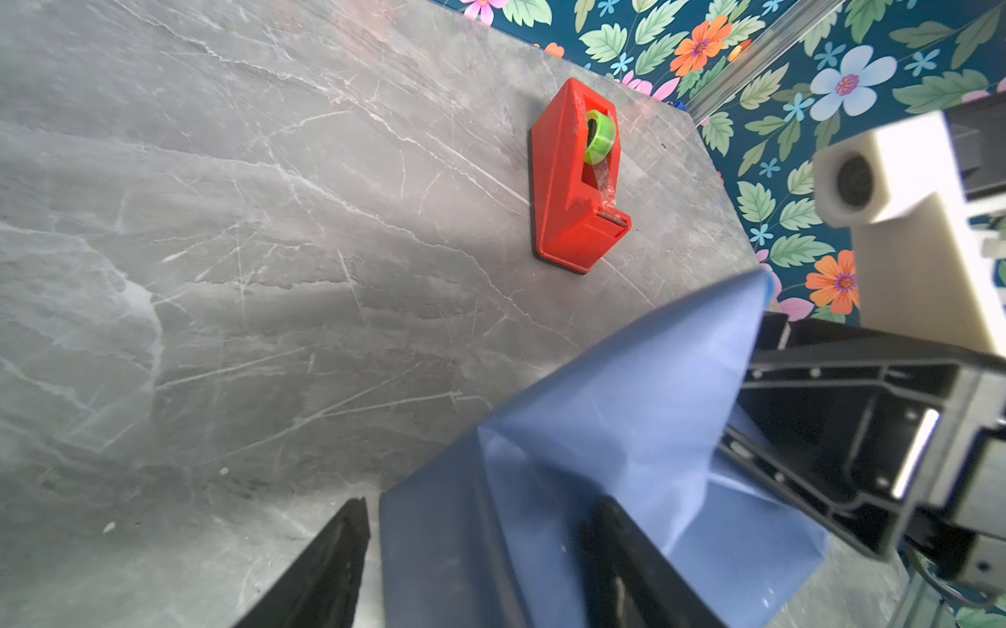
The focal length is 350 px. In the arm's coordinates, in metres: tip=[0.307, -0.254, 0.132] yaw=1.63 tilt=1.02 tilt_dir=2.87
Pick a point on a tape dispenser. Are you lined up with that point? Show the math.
Tape dispenser: pixel (566, 217)
Spot straight below the gripper: (479, 520)
Offset right in the image ≈ 0.119 m
Offset up in the image ≈ 0.204 m
Image right, in the arm's axes = (cos(yaw), sin(yaw)) = (cos(1.63), sin(1.63)) = (-0.059, 0.998)
Image up, in the arm's axes = (-sin(yaw), cos(yaw)) = (-0.998, -0.059)
Move = offset right × image right + offset up × image up = 0.119 × (-0.059, 0.998) + 0.204 × (-0.998, -0.059) = (-0.211, 0.107) m
Goal = tip + move = (0.307, -0.254) + (-0.211, 0.107) = (0.096, -0.147) m
Distance to move = √((-0.211)² + 0.107²) = 0.237 m
Lined up (within 0.02 m)? 0.237 ≥ 0.02, so no
